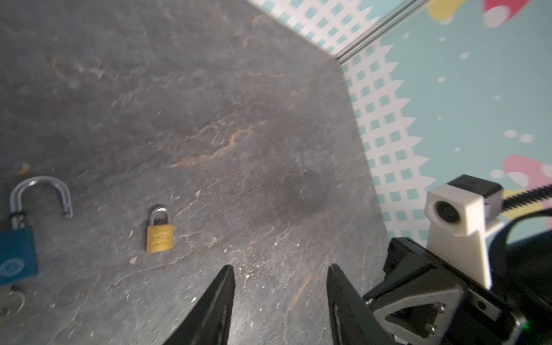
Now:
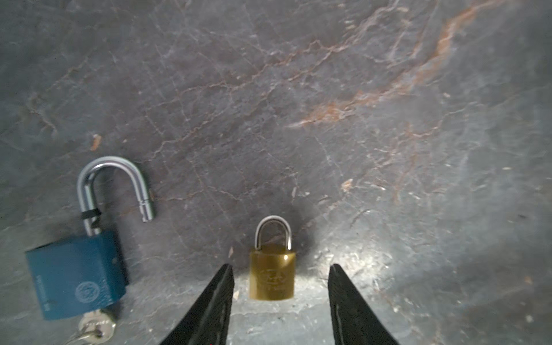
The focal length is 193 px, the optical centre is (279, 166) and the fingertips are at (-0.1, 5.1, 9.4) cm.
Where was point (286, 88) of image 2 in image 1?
[167, 149]
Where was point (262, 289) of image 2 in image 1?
[155, 245]
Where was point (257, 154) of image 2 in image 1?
[150, 179]
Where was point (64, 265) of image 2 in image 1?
out of view
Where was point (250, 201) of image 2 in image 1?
[145, 203]
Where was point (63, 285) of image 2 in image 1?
out of view
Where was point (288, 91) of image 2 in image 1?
[168, 151]
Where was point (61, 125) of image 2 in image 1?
out of view
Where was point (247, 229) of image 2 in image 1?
[143, 219]
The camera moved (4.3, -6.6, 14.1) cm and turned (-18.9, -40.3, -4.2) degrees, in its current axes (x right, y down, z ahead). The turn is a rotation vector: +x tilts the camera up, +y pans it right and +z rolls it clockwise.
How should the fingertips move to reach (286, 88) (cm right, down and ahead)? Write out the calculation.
Match in image 1: (167, 149)
Lens distortion: small
With the camera's turn undone = (167, 149) rotated by (18.9, 40.3, 4.2) degrees = (316, 81)
Shift in x = 316 - 286 = 30 px
Pixels from centre = 316 - 279 = 37 px
Depth = (focal length * move right - pixels from centre * move ahead) / shift = (193 * 4.3 - 37 * 14.1) / 30 = (829.9 - 521.7) / 30 = 308.2 / 30 = 10.3 cm
Right of the camera ~ 0.4 cm
Down from the camera ~ -3.9 cm
From the fingertips = (right, down, depth) - fingertips = (0.4, -3.9, 10.3) - (-0.1, 5.1, 9.4) = (0.5, -9.0, 0.9) cm
Would closing now pinch that exact spot? no
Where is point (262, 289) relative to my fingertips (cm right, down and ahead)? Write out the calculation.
Match in image 1: (155, 245)
Lens distortion: small
With the camera's turn undone = (155, 245) rotated by (18.9, 40.3, 4.2) degrees = (306, 166)
Shift in y = 166 - 289 = -123 px
Pixels from centre = 166 - 166 = 0 px
Depth = (focal length * move down - pixels from centre * move ahead) / shift = (193 * (-6.6) - 0 * 14.1) / (-123) = (-1273.8 - 0) / (-123) = -1273.8 / (-123) = 10.4 cm
Right of the camera ~ -0.9 cm
Down from the camera ~ 6.3 cm
From the fingertips = (right, down, depth) - fingertips = (-0.9, 6.3, 10.4) - (-0.1, 5.1, 9.4) = (-0.8, 1.2, 1.0) cm
Would closing now pinch that exact spot? maybe
